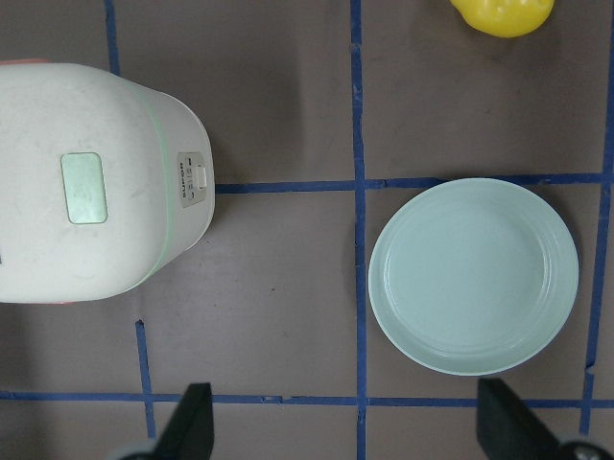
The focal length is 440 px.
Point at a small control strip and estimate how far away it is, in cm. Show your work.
Position in the image: (190, 162)
Edge pixels: (190, 152), (194, 203)
Apparent size = sqrt((194 - 190)^2 + (203 - 152)^2) = 51 px
Actual size: about 4.1 cm
Distance from the camera = focal length * actual size / apparent size = 440 * 4.1 / 51 = 35.4 cm
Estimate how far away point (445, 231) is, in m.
0.45
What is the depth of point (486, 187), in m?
0.42
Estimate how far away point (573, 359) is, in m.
0.47
